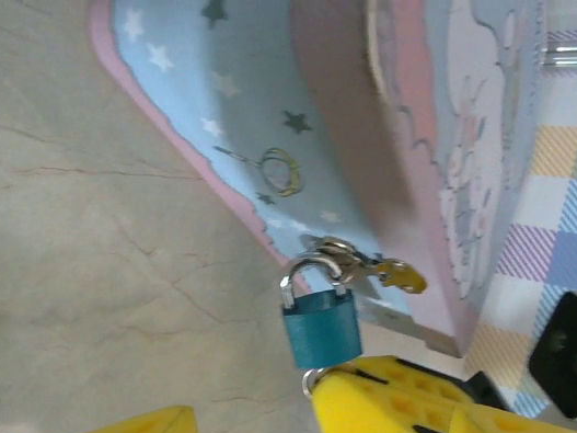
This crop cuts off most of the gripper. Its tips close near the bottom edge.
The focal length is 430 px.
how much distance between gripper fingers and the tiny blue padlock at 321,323 5.0 centimetres.
